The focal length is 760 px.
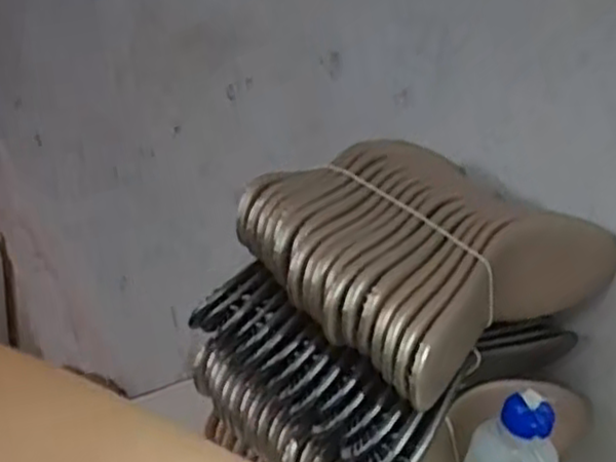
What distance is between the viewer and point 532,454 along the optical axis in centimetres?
48.8

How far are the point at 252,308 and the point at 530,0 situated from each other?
0.306 metres

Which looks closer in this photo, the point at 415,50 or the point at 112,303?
the point at 415,50

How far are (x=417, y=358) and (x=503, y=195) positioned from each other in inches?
9.47

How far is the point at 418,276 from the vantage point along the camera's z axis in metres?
0.450

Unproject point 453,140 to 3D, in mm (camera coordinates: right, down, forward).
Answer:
(123, -77, 653)

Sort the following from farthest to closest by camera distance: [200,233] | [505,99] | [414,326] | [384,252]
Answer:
[200,233], [505,99], [384,252], [414,326]

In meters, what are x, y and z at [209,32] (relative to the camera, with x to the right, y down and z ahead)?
(-0.111, -0.226, 0.861)

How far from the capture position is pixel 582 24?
0.542 metres

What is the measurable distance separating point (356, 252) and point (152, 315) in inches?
33.84

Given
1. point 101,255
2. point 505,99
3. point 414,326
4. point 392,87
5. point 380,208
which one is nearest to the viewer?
point 414,326

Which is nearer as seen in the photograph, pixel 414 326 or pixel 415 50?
pixel 414 326

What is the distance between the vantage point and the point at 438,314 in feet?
1.410

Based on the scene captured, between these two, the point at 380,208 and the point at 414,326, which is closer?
the point at 414,326

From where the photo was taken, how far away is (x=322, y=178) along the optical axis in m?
0.531

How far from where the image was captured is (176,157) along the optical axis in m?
1.010

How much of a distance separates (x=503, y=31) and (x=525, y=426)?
0.978 feet

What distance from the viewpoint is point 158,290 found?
1.218 metres

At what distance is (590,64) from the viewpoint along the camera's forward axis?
547 mm

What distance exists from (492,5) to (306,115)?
0.774ft

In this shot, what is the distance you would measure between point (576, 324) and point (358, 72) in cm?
29.1

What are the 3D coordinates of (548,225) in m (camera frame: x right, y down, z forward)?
(0.162, -0.004, 0.519)

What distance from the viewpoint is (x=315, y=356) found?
470 mm
